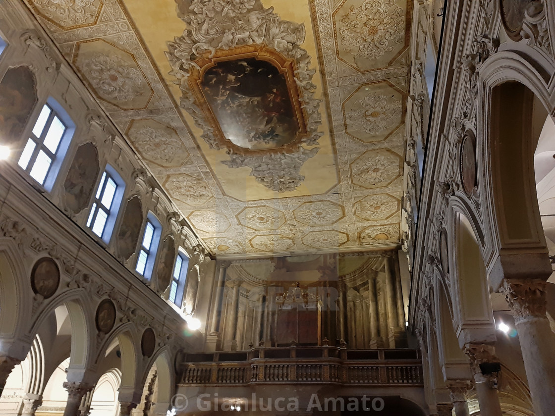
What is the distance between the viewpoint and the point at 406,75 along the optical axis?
10.4 m

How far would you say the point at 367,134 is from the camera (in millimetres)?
12320

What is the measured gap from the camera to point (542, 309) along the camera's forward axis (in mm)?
4602

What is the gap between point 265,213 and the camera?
16.6m

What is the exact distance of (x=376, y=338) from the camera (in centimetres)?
1681

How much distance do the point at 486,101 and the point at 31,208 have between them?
8.73 m

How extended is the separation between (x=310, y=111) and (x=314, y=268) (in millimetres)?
9141

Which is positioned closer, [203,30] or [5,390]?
[203,30]

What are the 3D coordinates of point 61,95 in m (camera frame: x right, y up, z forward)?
(-5.08, 2.64, 10.48)

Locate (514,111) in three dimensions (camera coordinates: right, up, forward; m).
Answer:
(2.53, 1.03, 4.75)

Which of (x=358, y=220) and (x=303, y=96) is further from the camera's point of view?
(x=358, y=220)

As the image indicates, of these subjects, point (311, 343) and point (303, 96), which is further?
point (311, 343)

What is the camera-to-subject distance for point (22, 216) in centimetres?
911

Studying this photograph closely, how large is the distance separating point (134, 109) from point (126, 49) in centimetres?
201

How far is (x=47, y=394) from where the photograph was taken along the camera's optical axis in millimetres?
16359

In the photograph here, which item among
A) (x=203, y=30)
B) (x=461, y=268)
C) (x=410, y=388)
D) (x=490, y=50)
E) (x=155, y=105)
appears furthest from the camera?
(x=410, y=388)

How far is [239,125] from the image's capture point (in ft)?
39.8

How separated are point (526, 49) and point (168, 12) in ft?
24.7

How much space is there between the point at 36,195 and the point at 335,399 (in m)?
11.0

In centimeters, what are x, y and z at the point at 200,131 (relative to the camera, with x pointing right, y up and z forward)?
(-216, 214, 1248)

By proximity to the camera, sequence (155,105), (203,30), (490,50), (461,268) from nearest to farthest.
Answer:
(490,50)
(461,268)
(203,30)
(155,105)

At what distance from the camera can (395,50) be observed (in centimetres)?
982

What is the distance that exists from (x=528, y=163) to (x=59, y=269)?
956 cm
